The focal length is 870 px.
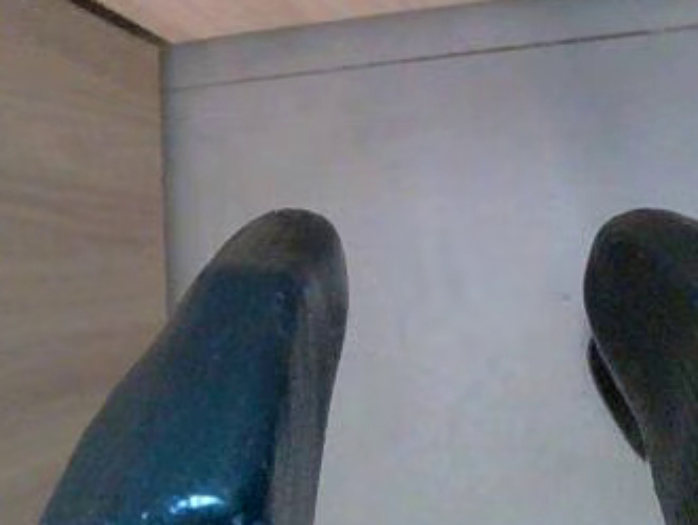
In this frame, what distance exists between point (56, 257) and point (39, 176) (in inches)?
2.16

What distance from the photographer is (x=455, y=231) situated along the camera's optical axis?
0.694 meters

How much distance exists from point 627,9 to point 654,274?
2.087 feet

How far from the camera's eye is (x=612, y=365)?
0.097m

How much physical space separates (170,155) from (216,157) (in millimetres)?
43

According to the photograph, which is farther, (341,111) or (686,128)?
(341,111)

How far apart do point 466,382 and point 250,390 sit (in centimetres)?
64.8

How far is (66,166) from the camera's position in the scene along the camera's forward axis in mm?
600

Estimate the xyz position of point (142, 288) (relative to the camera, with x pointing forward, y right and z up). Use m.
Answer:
(0.699, -0.161, -0.019)

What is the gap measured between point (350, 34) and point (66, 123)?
0.243 m

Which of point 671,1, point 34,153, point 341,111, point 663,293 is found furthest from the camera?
point 341,111

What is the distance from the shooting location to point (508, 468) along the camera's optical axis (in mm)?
691

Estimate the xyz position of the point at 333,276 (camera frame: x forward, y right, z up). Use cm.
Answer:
(9.4, -0.2, -0.1)

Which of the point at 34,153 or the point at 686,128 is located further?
the point at 686,128

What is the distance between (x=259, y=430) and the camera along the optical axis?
0.062 m

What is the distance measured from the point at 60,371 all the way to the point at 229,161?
0.236 meters

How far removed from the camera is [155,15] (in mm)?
655

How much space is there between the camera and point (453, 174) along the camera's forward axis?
693 mm

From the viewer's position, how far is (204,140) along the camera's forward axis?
74.9cm

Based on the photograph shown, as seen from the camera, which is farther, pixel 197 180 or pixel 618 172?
pixel 197 180

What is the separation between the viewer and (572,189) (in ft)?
2.199

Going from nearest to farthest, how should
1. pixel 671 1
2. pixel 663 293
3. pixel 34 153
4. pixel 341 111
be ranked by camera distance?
pixel 663 293
pixel 34 153
pixel 671 1
pixel 341 111

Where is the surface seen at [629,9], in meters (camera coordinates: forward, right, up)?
(0.654, 0.223, 0.201)
